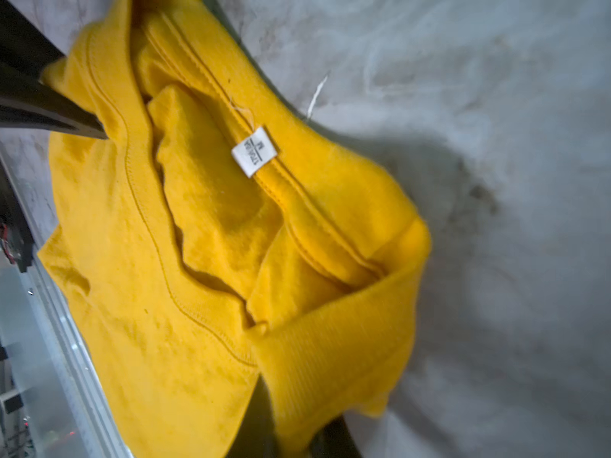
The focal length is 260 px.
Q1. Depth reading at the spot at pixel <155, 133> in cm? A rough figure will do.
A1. About 12 cm.

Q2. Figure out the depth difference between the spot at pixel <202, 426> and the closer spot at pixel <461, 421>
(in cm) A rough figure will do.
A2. About 5 cm.

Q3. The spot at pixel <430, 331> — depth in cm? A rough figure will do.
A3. About 8 cm.

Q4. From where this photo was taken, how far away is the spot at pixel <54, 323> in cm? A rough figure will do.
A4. About 31 cm.

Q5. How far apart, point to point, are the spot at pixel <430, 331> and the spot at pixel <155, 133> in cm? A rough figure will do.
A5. About 14 cm.

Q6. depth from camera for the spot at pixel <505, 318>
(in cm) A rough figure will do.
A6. About 7 cm.

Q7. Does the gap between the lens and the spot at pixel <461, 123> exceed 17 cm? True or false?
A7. False.

